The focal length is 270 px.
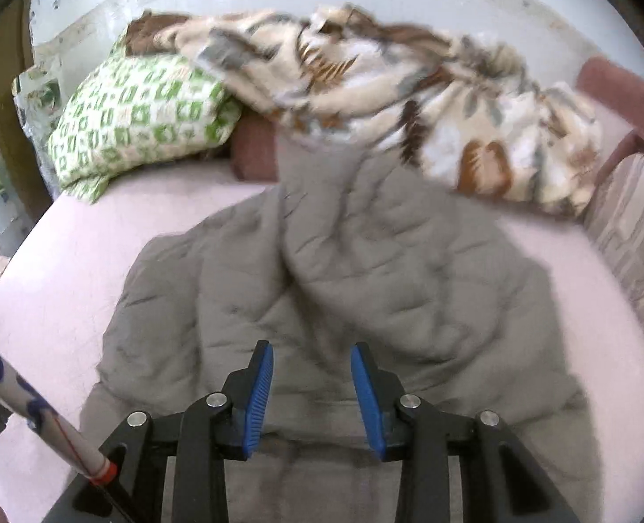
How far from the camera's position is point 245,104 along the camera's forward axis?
0.395 m

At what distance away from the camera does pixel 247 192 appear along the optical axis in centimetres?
45.4

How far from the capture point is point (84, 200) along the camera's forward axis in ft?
1.298

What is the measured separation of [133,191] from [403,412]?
1.836ft

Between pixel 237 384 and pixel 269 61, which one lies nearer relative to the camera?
pixel 237 384

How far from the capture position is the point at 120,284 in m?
0.287

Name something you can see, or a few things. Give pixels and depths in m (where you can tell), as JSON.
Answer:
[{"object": "grey quilted puffer jacket", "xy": [359, 282]}, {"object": "floral beige blanket", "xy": [403, 92], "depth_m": 0.369}, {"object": "pink quilted bed", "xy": [72, 273]}]

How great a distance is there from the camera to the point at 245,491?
132 mm

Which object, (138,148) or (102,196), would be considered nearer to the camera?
(138,148)

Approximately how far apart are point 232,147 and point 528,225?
0.599m

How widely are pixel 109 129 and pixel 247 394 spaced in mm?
502

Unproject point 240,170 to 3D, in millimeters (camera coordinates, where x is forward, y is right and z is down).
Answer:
(480, -153, -175)

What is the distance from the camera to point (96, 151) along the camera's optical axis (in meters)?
0.341

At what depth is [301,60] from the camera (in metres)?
0.354

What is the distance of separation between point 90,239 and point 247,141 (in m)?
0.332

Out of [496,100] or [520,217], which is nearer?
[496,100]

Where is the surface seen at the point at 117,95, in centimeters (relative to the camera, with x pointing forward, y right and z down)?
(30.3, -34.8, -29.7)

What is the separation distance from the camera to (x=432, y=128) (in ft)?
1.275
